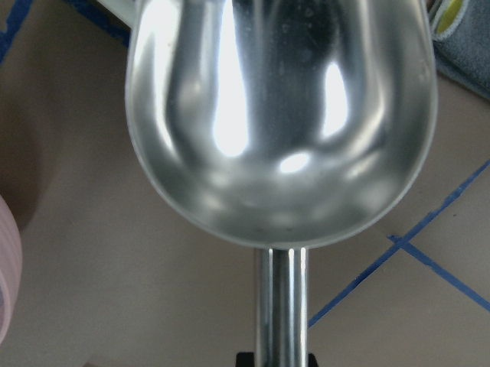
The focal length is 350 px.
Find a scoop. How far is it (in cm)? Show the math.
Location: (281, 116)
Edges: (152, 183), (411, 183)
Size in pixels = 411 − 152 = 259 px
Physical size ≈ 9.1 cm
Distance = focal length × physical size ÷ size in pixels = 350 × 9.1 ÷ 259 = 12.3 cm
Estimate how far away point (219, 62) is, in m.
0.119
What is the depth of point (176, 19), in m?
0.121
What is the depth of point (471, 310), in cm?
45.0
